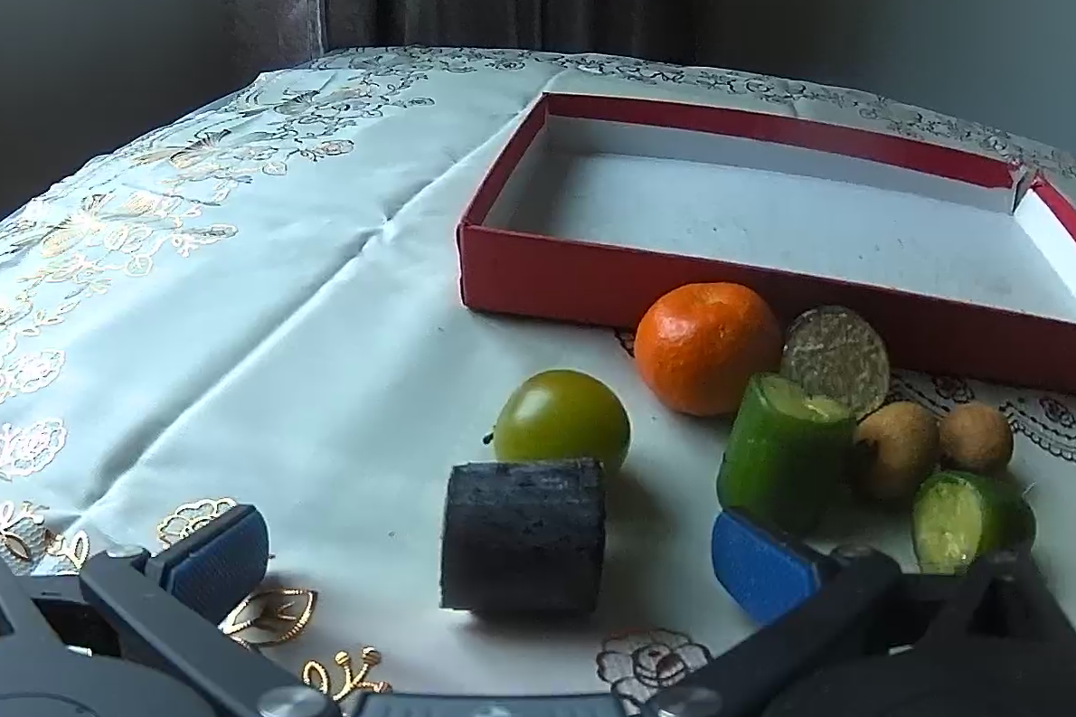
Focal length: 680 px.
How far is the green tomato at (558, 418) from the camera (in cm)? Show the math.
Actual size ≈ 3.3 cm
Opposite edges: (500, 412), (629, 426)
Size in the image = √((629 − 500)² + (426 − 412)²) = 130 px
Distance = focal length × actual size / size in the image = 680 × 3.3 / 130 = 17.3 cm
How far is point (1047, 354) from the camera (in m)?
0.194
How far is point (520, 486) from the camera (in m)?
0.137
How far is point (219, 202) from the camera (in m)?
0.348
